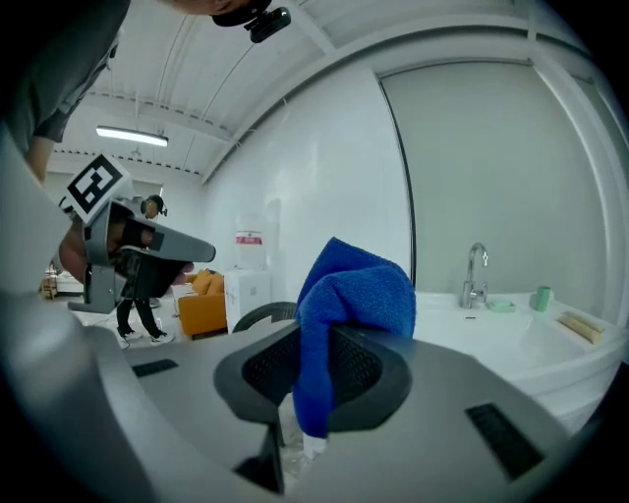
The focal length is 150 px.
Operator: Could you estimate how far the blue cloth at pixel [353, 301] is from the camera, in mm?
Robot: 93 mm
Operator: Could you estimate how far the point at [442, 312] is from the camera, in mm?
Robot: 482 mm
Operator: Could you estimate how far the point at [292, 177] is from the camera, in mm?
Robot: 1151 mm
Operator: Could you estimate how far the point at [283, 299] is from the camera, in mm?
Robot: 1152 mm
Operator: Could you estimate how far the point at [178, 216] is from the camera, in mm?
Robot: 2392 mm
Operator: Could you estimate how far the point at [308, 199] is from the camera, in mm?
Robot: 1039 mm
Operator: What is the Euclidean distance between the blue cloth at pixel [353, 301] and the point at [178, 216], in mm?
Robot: 3732 mm
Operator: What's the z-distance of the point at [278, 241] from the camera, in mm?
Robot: 1208 mm
